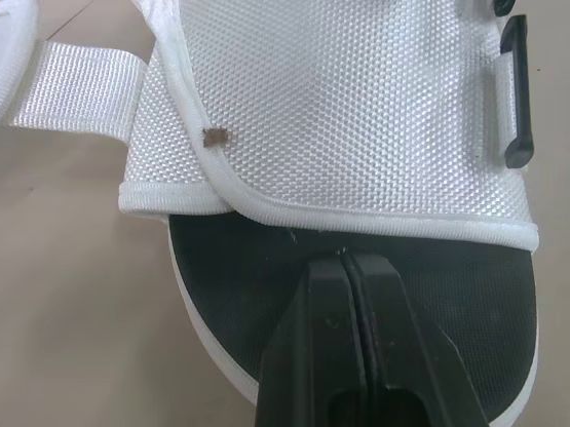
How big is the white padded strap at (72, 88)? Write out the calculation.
True span ≈ 3.4 cm
Edges: (23, 81), (138, 98)
Apparent span = √((138 − 23)² + (98 − 81)²) = 116 px
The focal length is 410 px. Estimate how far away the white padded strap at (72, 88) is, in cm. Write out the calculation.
Depth = focal length × true span / apparent span = 410 × 3.4 / 116 = 12.0 cm
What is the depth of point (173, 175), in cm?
10.2
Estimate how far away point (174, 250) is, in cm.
10.1
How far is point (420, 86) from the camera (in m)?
0.105
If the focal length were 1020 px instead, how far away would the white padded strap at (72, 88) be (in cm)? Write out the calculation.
Depth = focal length × true span / apparent span = 1020 × 3.4 / 116 = 29.9 cm
